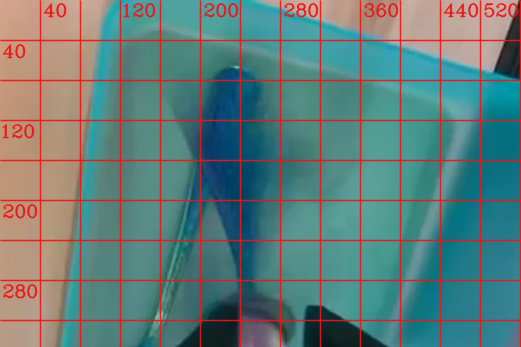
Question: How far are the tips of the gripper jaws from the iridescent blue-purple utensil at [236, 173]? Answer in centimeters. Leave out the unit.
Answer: 12.8

